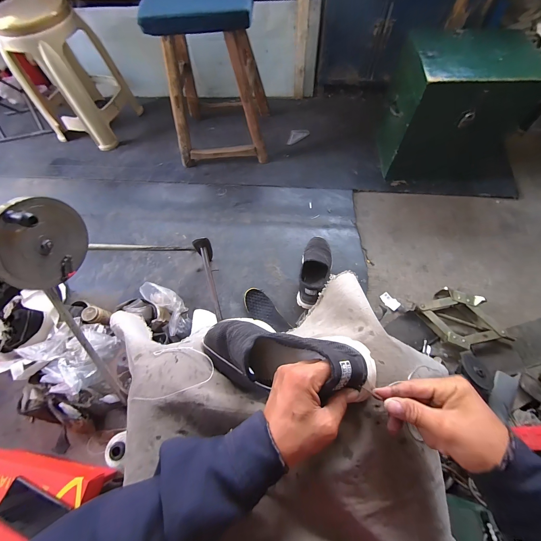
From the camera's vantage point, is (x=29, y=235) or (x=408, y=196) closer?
(x=29, y=235)

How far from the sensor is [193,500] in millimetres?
229

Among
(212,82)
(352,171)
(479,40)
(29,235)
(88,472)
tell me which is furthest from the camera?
(212,82)

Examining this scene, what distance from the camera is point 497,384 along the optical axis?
0.68 m

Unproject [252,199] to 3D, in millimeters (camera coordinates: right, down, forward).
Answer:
(-72, -278, 1009)

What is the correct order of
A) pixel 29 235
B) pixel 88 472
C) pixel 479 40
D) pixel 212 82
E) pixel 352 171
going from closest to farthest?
pixel 29 235, pixel 88 472, pixel 479 40, pixel 352 171, pixel 212 82

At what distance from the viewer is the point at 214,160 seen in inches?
42.65

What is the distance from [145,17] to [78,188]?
620 millimetres

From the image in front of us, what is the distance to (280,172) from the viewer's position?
3.540 feet

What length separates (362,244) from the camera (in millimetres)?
941

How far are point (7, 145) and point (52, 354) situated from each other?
0.99 meters

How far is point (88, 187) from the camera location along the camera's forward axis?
1008 mm

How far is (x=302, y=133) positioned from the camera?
44.49 inches

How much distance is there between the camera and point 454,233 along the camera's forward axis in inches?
37.66

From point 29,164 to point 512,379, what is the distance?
181.2 cm

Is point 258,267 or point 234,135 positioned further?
point 234,135

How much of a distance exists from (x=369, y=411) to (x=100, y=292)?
89.1 cm

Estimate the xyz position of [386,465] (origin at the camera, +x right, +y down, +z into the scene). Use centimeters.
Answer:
(13.8, 23.2, 30.6)

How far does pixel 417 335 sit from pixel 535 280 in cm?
43.3

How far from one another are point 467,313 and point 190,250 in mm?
893

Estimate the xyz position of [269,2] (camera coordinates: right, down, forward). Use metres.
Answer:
(-0.004, -0.965, 0.928)

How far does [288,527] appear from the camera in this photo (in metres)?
0.32

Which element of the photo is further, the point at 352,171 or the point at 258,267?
the point at 352,171
